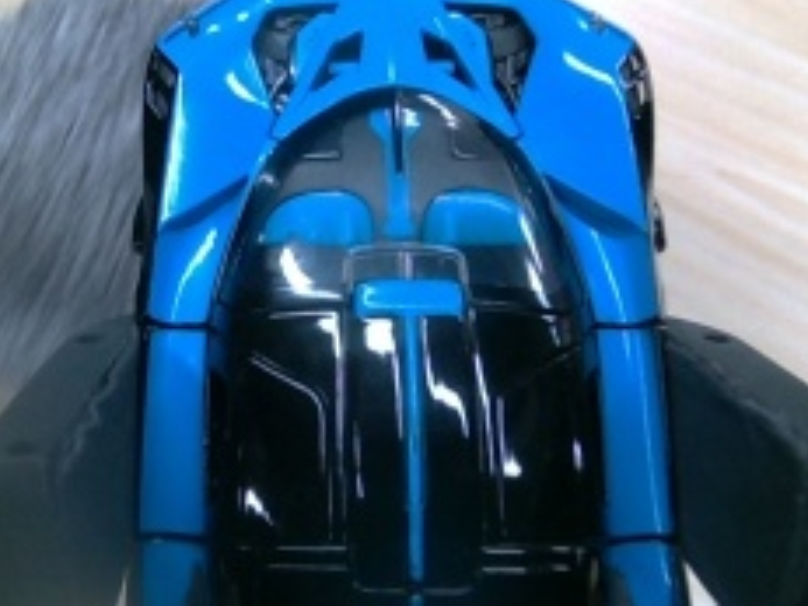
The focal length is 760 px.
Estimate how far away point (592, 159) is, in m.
0.082
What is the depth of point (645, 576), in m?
0.073
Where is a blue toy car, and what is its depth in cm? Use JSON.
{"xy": [404, 576], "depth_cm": 7.1}
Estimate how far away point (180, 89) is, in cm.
8.9
